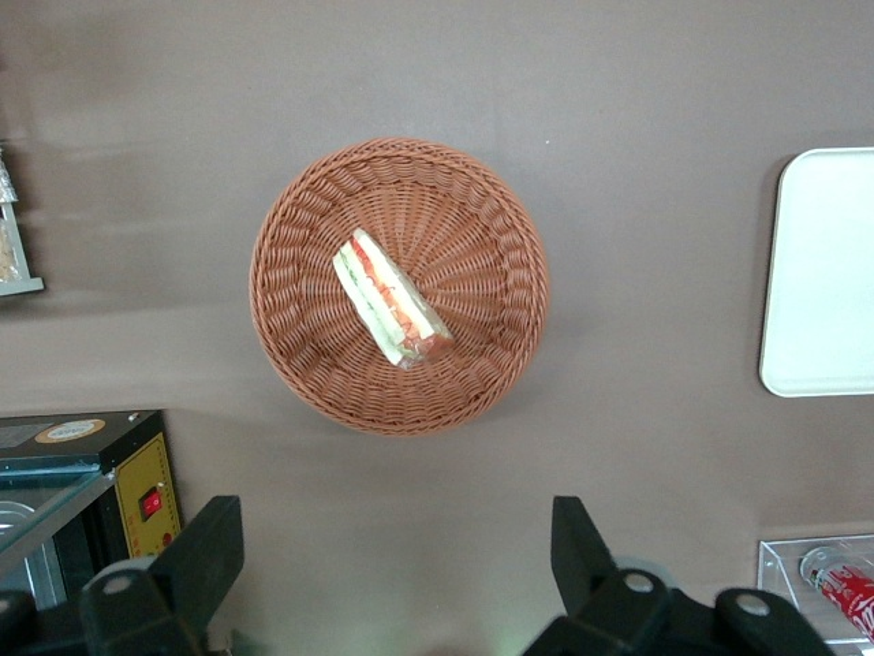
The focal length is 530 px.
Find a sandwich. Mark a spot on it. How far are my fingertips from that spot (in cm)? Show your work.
Where the fingertips would meet: at (401, 504), depth ~ 16.3 cm
Sandwich: at (389, 299), depth ~ 47.8 cm
Ahead = object depth - fingertip depth = 47.8 - 16.3 = 31.5 cm
Right of the fingertips ~ -3.4 cm
Down from the fingertips ~ -8.4 cm
Straight-line distance = sqrt(ahead**2 + right**2 + down**2) = sqrt(31.5**2 + (-3.4)**2 + (-8.4)**2) = 32.8 cm
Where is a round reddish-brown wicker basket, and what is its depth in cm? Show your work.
Position in the image: (294, 371)
Edges: (293, 182), (504, 393)
Size in the image = sqrt((504 - 293)**2 + (393 - 182)**2) = 298 px
Real size ~ 29.1 cm
Depth = focal length * real size / size in the image = 530 * 29.1 / 298 = 51.8 cm
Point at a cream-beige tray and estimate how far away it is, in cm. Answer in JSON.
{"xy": [826, 274], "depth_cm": 56.9}
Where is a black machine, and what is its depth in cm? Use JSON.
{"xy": [82, 466], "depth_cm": 48.1}
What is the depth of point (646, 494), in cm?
62.7
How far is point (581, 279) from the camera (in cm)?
57.2
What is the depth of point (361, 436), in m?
0.611
